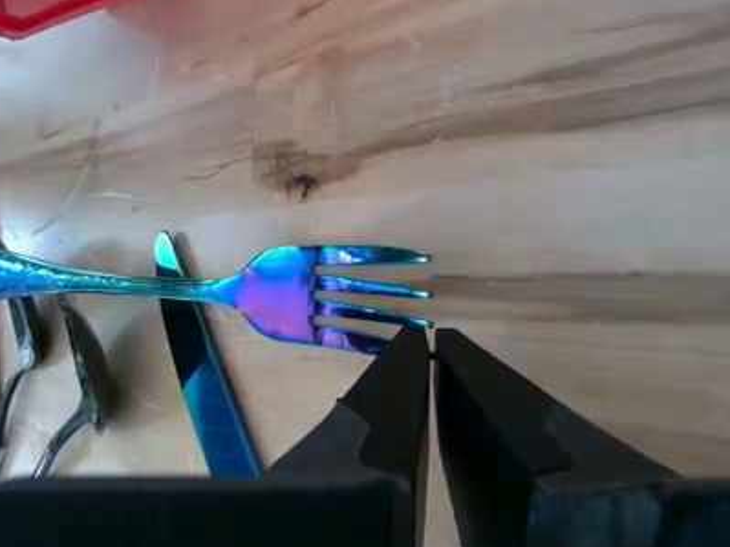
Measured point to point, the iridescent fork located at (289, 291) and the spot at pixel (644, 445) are 87 mm apart.
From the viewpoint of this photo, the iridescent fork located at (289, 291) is 150 mm away.
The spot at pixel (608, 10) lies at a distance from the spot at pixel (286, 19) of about 90 mm.
